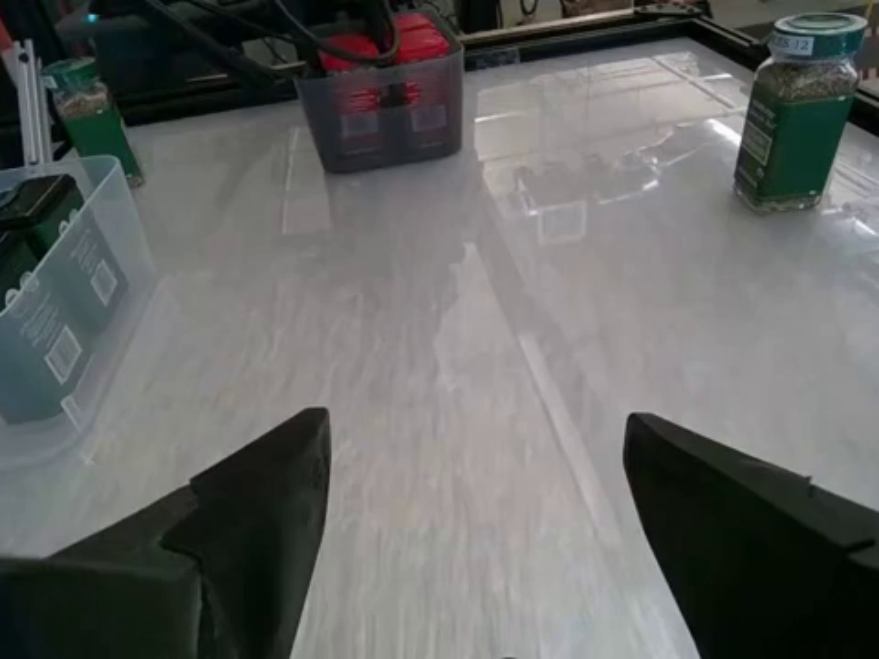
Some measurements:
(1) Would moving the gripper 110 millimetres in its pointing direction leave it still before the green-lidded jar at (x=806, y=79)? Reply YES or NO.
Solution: YES
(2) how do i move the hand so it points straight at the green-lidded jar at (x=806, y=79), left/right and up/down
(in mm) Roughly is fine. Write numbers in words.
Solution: right by two hundred nine millimetres / up by seventy-four millimetres
